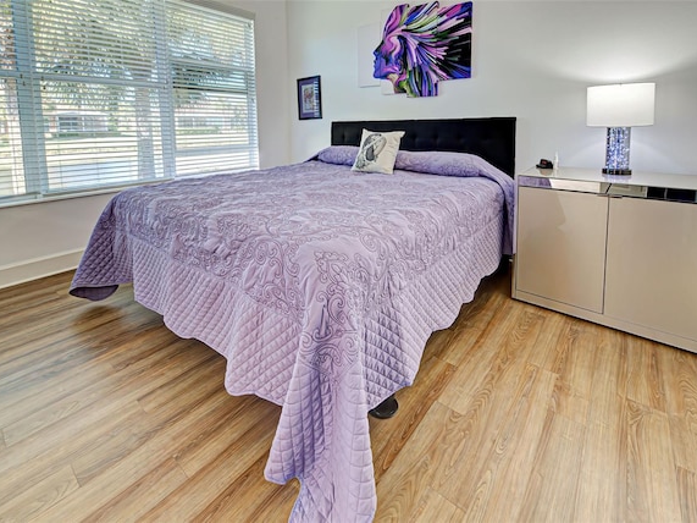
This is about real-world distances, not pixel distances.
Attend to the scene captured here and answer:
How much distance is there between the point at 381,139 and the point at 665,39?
171cm

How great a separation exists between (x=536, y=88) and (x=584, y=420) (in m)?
2.19

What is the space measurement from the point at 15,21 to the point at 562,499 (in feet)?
12.9

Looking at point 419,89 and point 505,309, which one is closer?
point 505,309

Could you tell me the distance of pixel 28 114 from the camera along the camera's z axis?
2.97 metres

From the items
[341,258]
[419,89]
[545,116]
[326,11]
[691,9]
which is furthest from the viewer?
[326,11]

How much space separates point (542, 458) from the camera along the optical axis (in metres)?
1.33

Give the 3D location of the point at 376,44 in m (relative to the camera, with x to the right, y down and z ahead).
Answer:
(0.24, -1.82, 3.59)

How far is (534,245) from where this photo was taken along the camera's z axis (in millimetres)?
2382

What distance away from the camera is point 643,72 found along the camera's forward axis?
2.37m

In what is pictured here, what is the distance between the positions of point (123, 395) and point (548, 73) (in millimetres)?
2970

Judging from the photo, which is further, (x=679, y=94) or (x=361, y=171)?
(x=361, y=171)

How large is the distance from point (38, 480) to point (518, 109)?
313 centimetres

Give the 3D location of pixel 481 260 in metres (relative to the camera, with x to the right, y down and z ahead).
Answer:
(0.73, 0.00, 2.32)

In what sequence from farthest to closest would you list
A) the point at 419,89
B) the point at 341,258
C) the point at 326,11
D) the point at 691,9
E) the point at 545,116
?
the point at 326,11 → the point at 419,89 → the point at 545,116 → the point at 691,9 → the point at 341,258

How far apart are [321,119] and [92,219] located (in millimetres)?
2233

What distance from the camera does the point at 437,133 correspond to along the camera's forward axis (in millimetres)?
3293

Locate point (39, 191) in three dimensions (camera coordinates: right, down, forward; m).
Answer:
(-2.18, -0.50, 3.10)

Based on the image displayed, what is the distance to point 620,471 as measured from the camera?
1.26 m

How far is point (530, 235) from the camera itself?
238cm

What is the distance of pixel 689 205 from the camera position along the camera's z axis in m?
1.82

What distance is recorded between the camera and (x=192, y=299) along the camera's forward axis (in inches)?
70.0

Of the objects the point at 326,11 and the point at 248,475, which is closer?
the point at 248,475
